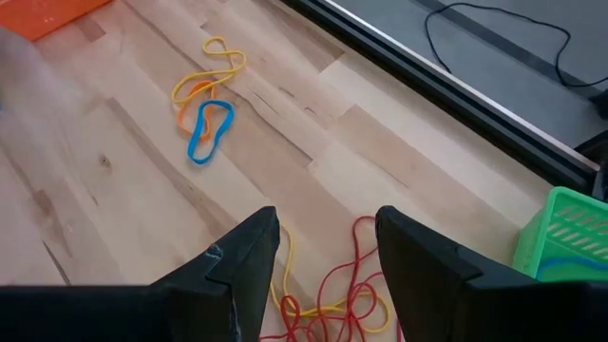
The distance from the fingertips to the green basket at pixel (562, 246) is 9.4 in.
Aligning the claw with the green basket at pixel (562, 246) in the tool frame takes 7.7 in to the right and 3.4 in down.
